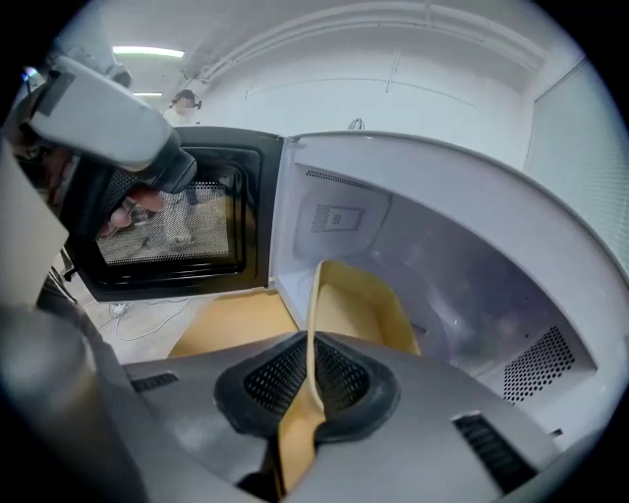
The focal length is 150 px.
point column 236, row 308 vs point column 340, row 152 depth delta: 129 millimetres
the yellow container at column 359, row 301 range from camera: 191 millimetres
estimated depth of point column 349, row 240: 326 millimetres
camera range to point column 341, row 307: 174 millimetres
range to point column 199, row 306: 206 millimetres
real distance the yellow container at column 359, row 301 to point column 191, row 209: 250 millimetres
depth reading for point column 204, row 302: 215 millimetres
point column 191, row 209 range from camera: 151 millimetres
